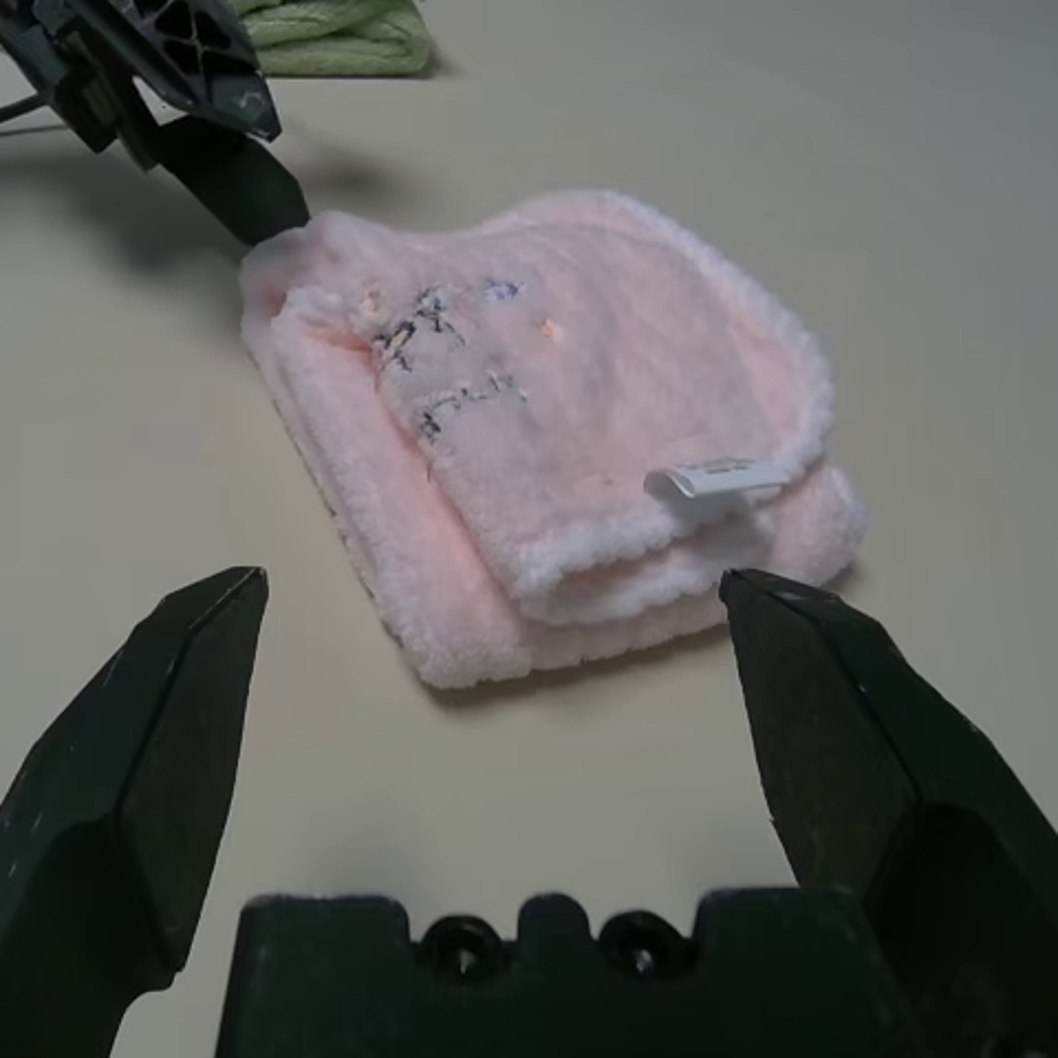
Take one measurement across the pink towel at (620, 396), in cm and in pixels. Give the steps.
Physical size ≈ 14.6 cm
Edge pixels: (313, 473), (815, 348)
Size in the image = sqrt((815 - 313)^2 + (473 - 348)^2) = 517 px
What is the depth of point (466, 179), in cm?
38.1
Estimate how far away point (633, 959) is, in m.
0.062
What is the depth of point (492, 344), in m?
0.224
